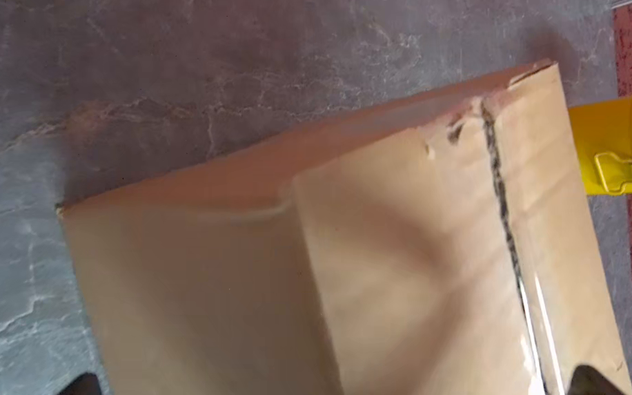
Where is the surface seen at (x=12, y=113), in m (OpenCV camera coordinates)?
(-0.126, -0.034, 0.196)

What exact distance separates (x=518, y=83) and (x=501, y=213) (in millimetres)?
41

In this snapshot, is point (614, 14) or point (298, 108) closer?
point (298, 108)

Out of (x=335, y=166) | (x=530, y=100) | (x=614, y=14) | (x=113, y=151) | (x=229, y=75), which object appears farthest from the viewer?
(x=614, y=14)

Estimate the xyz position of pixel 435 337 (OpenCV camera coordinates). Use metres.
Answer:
(0.027, 0.028, 0.108)

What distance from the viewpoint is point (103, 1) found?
21.8cm

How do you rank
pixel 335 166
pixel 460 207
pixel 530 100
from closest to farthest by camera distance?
1. pixel 335 166
2. pixel 460 207
3. pixel 530 100

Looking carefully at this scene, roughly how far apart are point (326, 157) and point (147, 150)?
0.536ft

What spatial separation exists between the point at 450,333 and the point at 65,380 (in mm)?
172

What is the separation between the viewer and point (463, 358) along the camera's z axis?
4.48 inches

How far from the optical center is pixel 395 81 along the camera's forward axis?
353mm

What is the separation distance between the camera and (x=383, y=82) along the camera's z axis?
0.34 metres

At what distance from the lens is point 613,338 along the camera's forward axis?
0.18m

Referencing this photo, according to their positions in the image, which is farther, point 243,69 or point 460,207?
point 243,69

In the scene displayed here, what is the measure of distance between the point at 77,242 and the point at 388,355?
0.15 meters

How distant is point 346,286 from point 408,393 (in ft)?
0.09

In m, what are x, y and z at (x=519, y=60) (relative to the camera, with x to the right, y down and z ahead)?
(0.222, -0.140, 0.483)

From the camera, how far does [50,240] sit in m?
0.21

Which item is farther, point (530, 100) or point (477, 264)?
point (530, 100)

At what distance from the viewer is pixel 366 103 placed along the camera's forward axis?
33.1 centimetres

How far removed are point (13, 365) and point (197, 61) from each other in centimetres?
14.9

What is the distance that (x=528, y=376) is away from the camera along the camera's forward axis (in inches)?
5.23

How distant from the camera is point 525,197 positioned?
0.452ft
